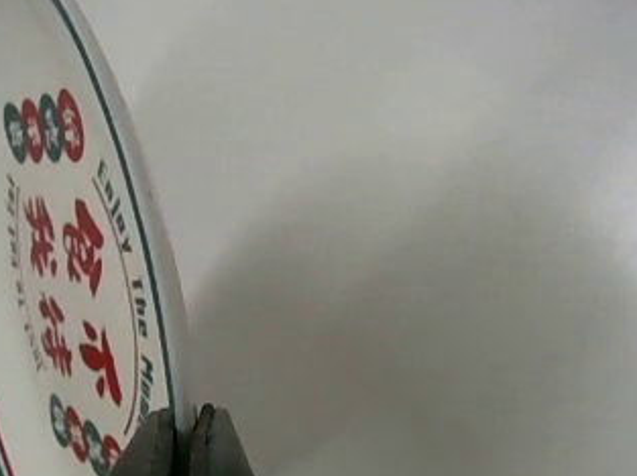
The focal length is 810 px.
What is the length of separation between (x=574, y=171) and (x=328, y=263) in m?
0.091

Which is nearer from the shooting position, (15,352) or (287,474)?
(15,352)

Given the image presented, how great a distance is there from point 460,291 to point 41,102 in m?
0.148

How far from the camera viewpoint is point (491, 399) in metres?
0.253

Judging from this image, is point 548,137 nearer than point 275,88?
Yes

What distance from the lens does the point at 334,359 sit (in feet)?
0.952

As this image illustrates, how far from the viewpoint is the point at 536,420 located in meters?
0.244

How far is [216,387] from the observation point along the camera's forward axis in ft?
1.058

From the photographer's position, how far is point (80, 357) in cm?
18.7

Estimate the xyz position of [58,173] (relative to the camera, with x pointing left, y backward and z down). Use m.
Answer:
(0.058, -0.177, -0.014)

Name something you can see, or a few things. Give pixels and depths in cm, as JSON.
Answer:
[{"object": "white plate", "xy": [43, 220], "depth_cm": 18.8}]

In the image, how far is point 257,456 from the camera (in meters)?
0.304

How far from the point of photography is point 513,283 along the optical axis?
257 mm

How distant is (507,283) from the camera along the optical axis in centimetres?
25.8

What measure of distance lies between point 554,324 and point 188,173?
176 millimetres

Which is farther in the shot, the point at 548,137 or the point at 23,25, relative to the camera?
the point at 548,137

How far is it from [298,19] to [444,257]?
4.79 inches

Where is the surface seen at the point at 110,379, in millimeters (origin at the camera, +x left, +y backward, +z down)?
(47, -175, 32)
